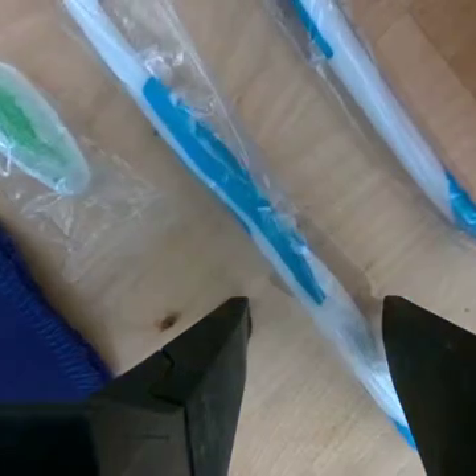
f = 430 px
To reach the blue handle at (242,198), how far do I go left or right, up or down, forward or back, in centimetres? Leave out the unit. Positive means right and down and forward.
-1.7, -3.1, -0.3
